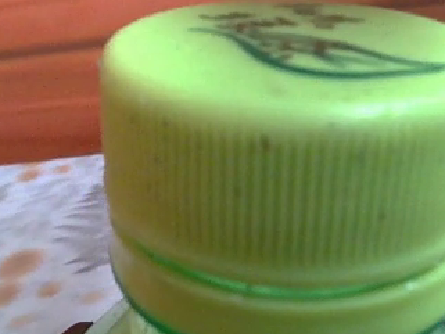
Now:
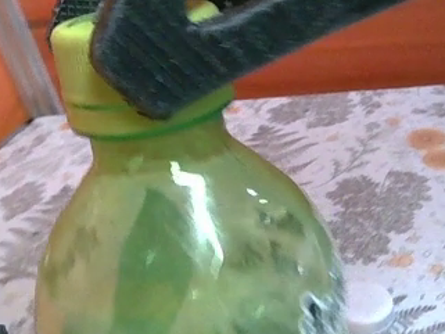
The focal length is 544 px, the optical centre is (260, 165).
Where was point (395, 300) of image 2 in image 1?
out of view
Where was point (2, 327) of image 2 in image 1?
on the gripper
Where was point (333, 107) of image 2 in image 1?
hidden
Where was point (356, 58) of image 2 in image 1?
hidden
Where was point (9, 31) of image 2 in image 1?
out of view
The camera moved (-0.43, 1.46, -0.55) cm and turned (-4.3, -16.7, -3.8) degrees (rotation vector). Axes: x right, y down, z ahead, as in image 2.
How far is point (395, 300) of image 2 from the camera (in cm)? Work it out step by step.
Same point in image 1: out of view, so can't triangulate
Depth ≈ 36.9 cm
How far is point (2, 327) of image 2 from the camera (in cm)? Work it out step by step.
Same point in image 1: it moves with the camera, so can't triangulate
Depth ≈ 9.5 cm
